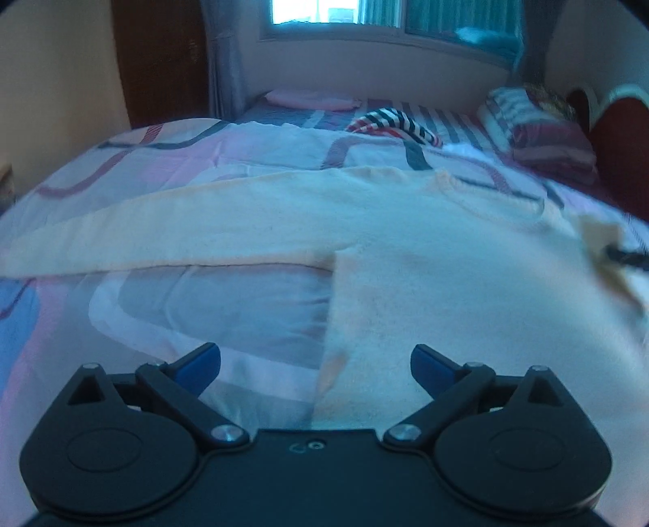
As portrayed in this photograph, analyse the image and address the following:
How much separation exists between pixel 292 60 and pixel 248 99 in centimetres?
38.3

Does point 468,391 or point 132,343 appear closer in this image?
point 468,391

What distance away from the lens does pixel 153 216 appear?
0.894ft

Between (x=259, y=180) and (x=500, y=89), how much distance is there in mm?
1694

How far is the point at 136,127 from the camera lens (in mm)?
1936

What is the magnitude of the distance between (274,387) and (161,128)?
0.504m

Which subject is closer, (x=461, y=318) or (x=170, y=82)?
(x=461, y=318)

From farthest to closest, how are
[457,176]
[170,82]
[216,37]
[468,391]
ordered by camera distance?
[170,82]
[216,37]
[457,176]
[468,391]

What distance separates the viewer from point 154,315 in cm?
19.3

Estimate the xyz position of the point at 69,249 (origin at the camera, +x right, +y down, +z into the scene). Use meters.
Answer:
(-0.258, -0.028, 0.235)

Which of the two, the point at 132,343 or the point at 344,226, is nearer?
the point at 132,343

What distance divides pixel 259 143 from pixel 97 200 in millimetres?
239

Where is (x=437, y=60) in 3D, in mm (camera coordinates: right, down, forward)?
(712, -1280, 1347)

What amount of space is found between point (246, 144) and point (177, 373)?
37.8 cm

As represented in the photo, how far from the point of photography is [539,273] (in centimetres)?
22.9

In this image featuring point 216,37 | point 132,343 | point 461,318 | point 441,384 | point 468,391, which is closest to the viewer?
point 468,391

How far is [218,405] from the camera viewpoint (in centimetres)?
15.4

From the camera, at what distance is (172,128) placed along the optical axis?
1.460 feet

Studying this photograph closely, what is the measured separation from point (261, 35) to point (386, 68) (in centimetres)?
81.1

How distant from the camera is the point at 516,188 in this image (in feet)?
1.143

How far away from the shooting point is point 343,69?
1502mm

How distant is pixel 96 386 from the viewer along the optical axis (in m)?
0.074

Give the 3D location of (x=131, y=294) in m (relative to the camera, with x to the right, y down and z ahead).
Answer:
(-0.146, 0.014, 0.204)
